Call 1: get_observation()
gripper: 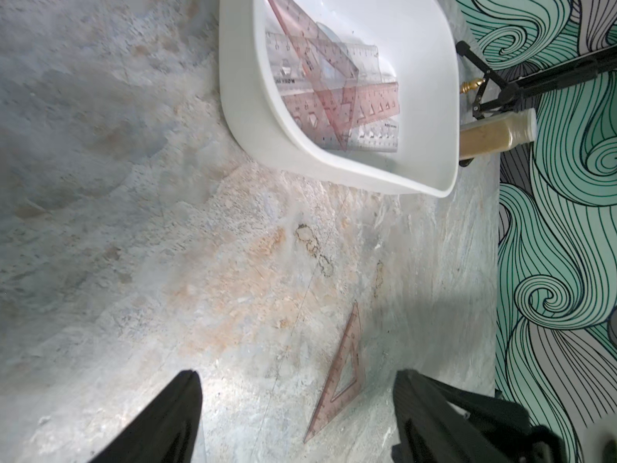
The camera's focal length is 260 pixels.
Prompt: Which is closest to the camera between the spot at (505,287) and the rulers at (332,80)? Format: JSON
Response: {"result": "rulers at (332,80)"}

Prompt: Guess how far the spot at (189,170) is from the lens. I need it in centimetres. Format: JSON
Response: {"result_cm": 15.0}

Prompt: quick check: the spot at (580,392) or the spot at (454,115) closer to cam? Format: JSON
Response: {"result": "spot at (454,115)"}

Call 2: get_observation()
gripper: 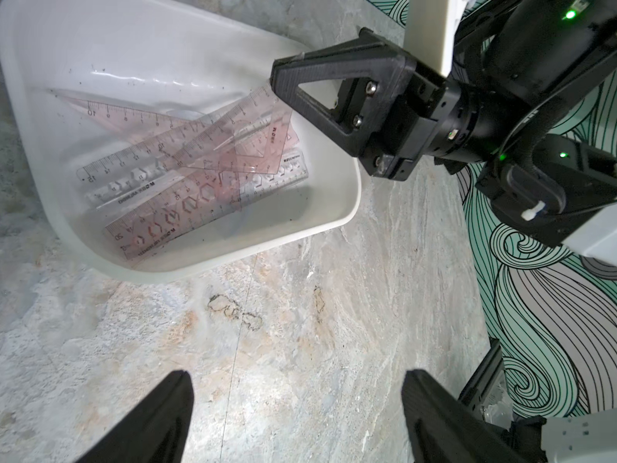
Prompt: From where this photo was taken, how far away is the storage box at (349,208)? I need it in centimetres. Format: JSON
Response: {"result_cm": 26.1}

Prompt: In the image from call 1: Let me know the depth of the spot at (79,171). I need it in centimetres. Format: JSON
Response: {"result_cm": 11.6}

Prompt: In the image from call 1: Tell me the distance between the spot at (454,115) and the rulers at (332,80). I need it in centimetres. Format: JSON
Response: {"result_cm": 13.5}

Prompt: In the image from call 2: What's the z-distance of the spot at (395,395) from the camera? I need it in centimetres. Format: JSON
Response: {"result_cm": 36.9}

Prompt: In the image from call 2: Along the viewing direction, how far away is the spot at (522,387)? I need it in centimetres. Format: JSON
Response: {"result_cm": 66.6}

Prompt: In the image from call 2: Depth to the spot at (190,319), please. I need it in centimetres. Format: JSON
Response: {"result_cm": 20.5}

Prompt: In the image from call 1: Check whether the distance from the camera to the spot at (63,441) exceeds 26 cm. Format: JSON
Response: {"result": false}

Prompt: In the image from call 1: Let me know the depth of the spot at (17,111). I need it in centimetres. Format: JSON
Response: {"result_cm": 10.3}

